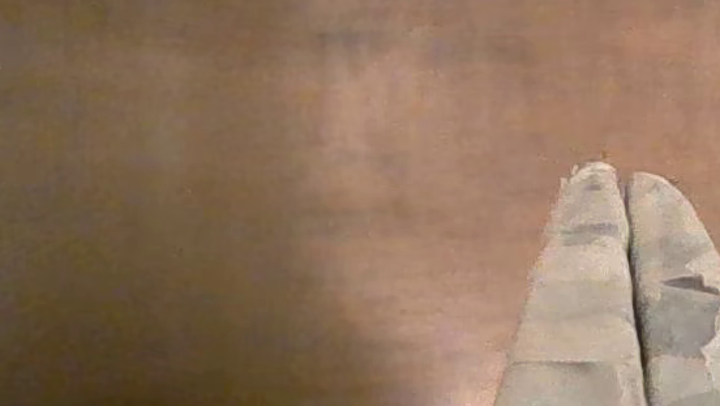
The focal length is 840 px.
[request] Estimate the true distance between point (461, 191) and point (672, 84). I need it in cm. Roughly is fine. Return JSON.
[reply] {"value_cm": 15}
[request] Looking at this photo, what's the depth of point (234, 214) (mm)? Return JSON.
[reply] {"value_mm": 568}
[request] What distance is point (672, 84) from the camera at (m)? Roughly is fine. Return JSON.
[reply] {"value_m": 0.49}
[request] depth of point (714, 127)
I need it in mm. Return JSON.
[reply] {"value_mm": 493}
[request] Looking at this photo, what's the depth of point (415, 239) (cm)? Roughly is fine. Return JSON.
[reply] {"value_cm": 55}
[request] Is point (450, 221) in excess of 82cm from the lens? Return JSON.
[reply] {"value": false}
